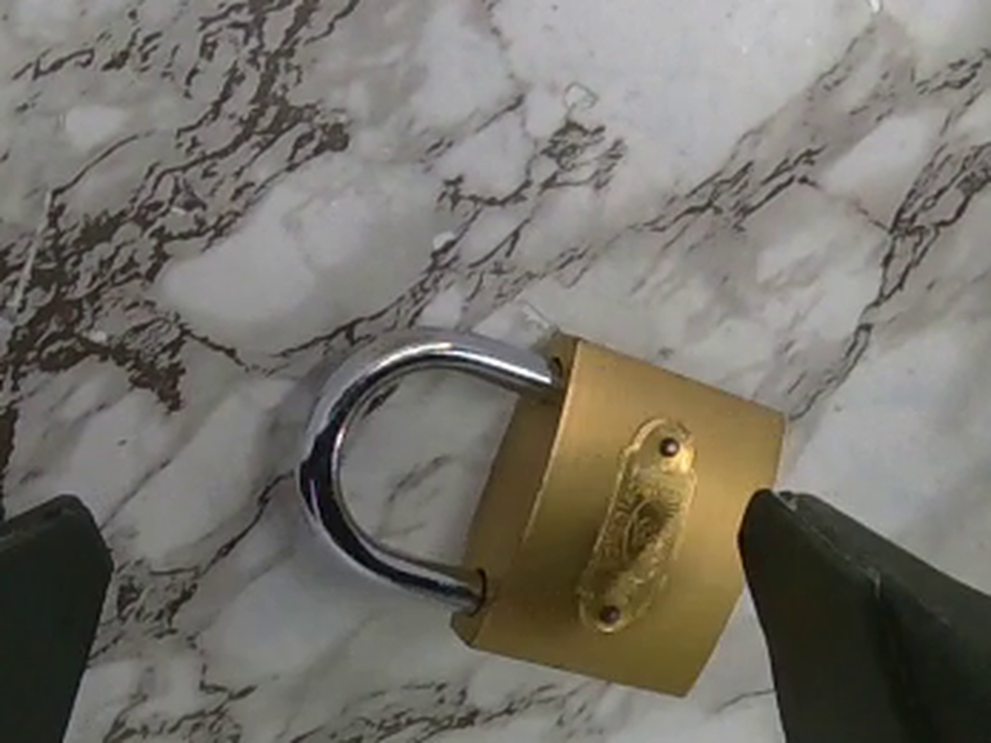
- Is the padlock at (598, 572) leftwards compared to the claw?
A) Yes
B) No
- B
